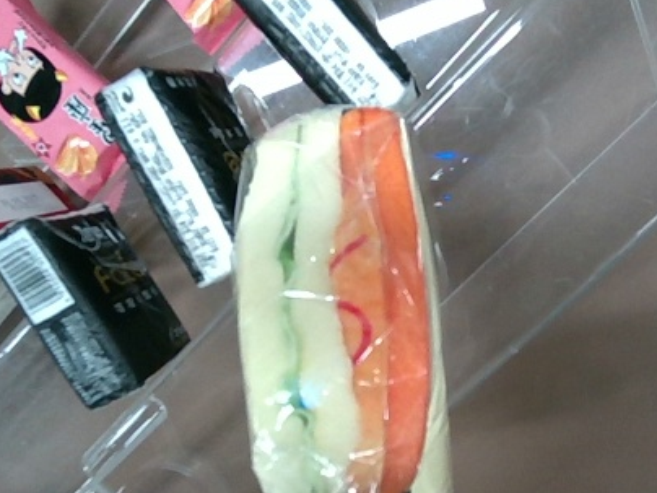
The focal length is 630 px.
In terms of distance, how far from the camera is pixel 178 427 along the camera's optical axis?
395 millimetres

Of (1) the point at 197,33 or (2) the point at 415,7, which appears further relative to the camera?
(2) the point at 415,7

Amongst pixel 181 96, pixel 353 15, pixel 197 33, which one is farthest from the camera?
pixel 197 33

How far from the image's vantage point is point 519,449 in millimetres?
351

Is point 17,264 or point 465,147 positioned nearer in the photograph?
point 17,264

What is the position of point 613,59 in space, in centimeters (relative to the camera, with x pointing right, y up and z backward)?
(14.5, 9.6, -31.0)

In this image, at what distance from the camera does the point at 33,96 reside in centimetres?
31.0

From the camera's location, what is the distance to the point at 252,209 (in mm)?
163

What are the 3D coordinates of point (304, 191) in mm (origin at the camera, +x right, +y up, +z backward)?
(-6, 14, -162)

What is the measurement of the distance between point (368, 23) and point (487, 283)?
18.4 cm

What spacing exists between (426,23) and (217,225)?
0.179 metres

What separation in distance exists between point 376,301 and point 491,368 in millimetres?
227

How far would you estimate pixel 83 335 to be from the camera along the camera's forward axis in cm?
23.6

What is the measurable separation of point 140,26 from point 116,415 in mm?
234

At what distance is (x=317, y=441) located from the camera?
130mm

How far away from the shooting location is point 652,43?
305 millimetres

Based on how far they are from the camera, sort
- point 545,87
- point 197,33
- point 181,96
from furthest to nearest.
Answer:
point 545,87 → point 197,33 → point 181,96

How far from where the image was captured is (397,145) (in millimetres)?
171

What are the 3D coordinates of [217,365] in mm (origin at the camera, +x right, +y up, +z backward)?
(-66, -72, -382)

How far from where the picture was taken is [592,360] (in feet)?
1.098

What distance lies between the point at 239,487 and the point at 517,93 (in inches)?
11.28

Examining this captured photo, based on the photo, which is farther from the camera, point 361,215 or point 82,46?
point 82,46
